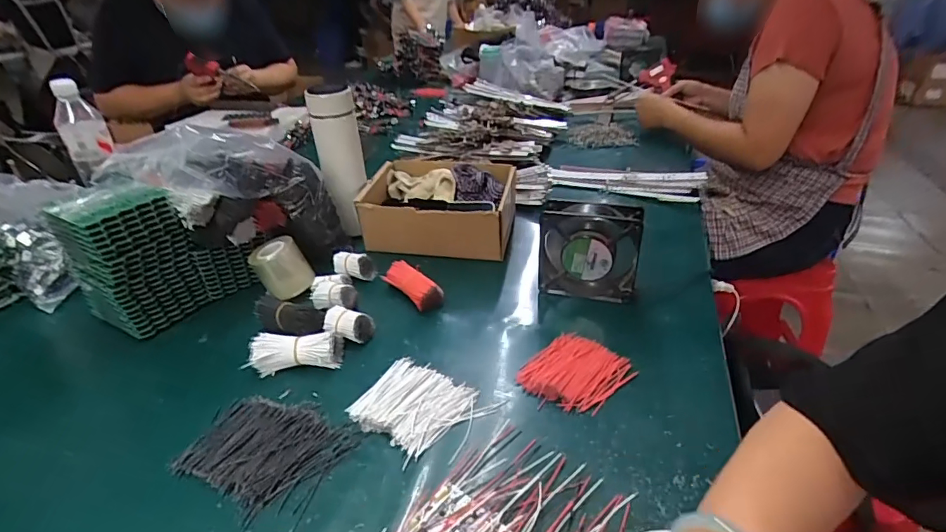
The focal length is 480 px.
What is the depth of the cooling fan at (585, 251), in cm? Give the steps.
Opposite edges: (538, 251), (640, 251)
Actual span ~ 12.6 cm
Apparent span = 640 - 538 = 102 px
Distance from the camera = focal length * actual span / apparent span = 480 * 12.6 / 102 = 59.3 cm
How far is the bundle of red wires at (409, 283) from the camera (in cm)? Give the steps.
Opposite edges: (391, 264), (440, 306)
Actual span ~ 8.4 cm
Apparent span = sqrt((440 - 391)**2 + (306 - 264)**2) = 65 px
Distance from the camera = focal length * actual span / apparent span = 480 * 8.4 / 65 = 62.0 cm
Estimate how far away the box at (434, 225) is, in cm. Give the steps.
Opposite edges: (355, 201), (515, 213)
Actual span ~ 25.1 cm
Apparent span = sqrt((515 - 355)**2 + (213 - 201)**2) = 160 px
Distance from the camera = focal length * actual span / apparent span = 480 * 25.1 / 160 = 75.3 cm
